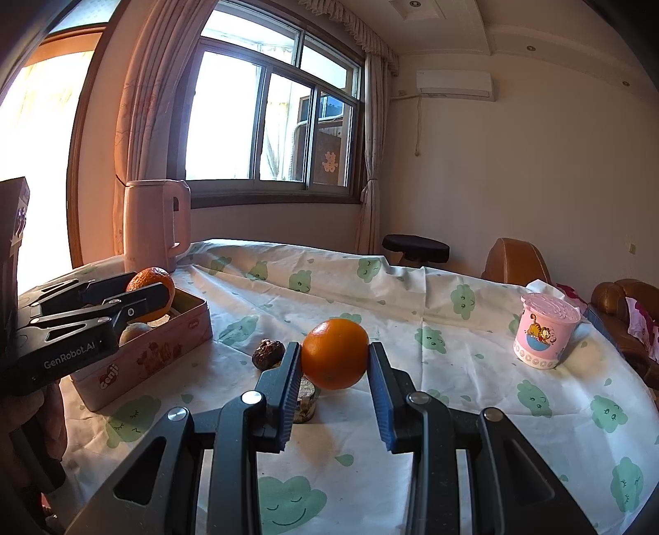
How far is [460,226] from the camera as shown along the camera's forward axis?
7.082 ft

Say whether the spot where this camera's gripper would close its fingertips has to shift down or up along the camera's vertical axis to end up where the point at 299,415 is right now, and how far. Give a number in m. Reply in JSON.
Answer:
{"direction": "down", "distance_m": 0.070}

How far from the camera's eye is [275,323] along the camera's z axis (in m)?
0.333

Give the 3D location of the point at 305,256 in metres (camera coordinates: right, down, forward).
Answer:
(-0.051, -0.053, 0.484)

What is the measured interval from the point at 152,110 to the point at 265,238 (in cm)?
108.5

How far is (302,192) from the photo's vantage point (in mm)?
1842

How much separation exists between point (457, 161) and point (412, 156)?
476 millimetres

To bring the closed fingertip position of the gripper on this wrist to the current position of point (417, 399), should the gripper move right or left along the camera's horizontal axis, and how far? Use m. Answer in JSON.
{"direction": "right", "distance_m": 0.026}

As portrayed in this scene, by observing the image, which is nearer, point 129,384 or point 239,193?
point 129,384

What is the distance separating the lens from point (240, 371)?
24.1 centimetres

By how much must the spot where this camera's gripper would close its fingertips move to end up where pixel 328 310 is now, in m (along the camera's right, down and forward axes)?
(-0.006, 0.005, 0.263)

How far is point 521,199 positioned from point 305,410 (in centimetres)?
247.9

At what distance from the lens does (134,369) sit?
186 millimetres

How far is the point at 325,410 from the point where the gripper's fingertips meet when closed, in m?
0.109

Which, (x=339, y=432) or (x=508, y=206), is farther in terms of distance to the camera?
(x=508, y=206)

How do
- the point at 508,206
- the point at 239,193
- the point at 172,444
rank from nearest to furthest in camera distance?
the point at 172,444 < the point at 239,193 < the point at 508,206

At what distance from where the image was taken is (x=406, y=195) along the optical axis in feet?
7.869

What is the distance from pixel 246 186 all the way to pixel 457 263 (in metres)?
1.983

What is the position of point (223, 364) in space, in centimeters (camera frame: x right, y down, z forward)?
(-11.7, 8.8, 24.7)

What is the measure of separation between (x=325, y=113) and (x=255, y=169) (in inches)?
37.77

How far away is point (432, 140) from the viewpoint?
6.821ft

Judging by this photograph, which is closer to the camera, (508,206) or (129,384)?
(129,384)

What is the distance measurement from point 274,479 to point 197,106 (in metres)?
1.604

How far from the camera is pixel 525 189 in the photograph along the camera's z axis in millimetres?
1672

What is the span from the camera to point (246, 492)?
3.9 centimetres

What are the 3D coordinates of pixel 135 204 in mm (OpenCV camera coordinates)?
(-416, -167, 395)

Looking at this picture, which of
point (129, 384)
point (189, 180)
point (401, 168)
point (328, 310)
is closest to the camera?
point (129, 384)
